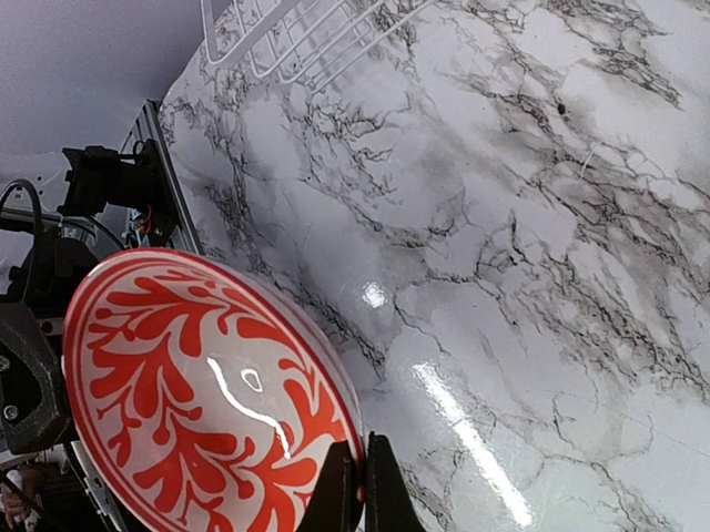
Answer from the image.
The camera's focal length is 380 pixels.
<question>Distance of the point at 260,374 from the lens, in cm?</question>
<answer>13.7 centimeters.</answer>
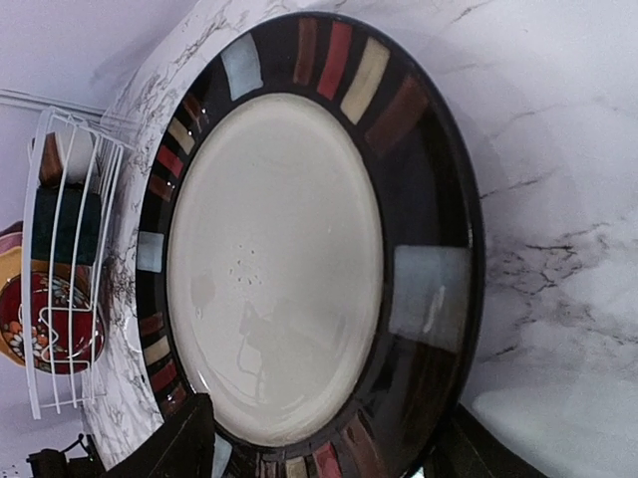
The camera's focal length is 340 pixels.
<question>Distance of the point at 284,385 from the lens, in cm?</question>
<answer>12.7 centimeters.</answer>
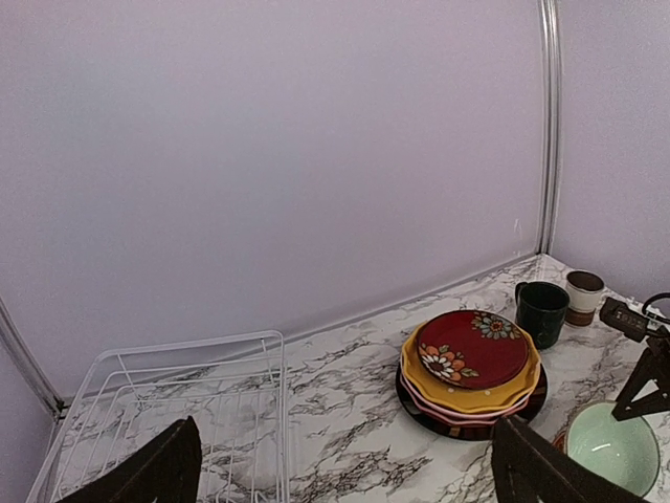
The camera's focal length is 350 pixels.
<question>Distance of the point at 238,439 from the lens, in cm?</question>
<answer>44.1 centimeters.</answer>
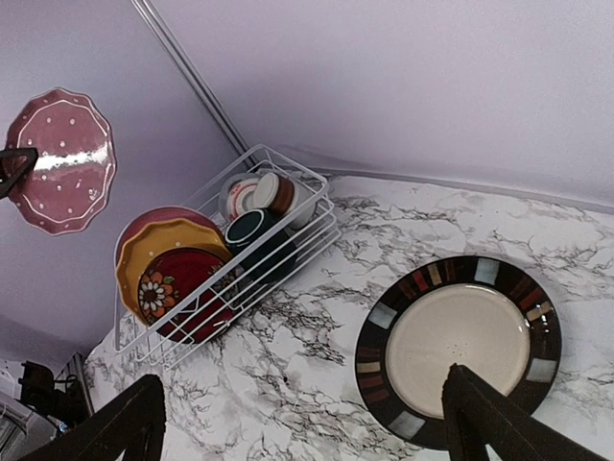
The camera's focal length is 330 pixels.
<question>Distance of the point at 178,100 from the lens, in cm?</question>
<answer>78.8 centimeters.</answer>
